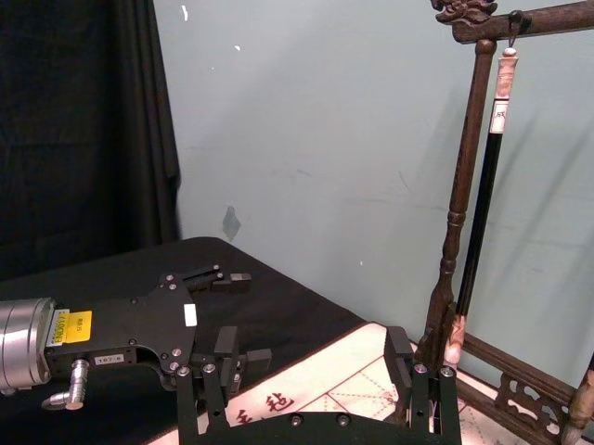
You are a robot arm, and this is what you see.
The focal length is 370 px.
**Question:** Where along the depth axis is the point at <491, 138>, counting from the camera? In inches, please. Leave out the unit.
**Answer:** 9.0

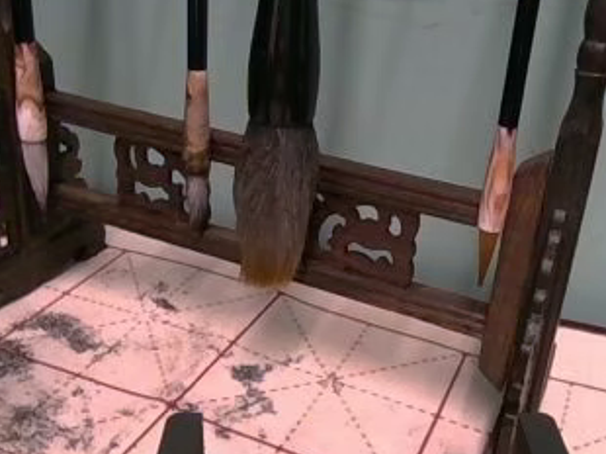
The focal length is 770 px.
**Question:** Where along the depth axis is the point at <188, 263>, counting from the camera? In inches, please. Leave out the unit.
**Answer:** 16.7

